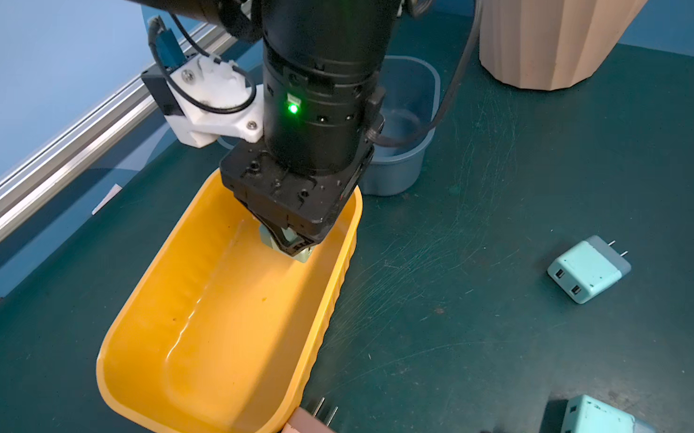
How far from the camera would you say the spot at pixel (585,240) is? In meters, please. 0.268
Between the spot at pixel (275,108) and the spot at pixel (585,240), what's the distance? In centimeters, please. 27.1
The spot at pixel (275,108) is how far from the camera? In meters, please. 0.164
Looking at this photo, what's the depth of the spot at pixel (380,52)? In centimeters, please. 14.7
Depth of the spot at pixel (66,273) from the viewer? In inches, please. 13.7
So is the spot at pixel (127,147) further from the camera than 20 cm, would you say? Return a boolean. true
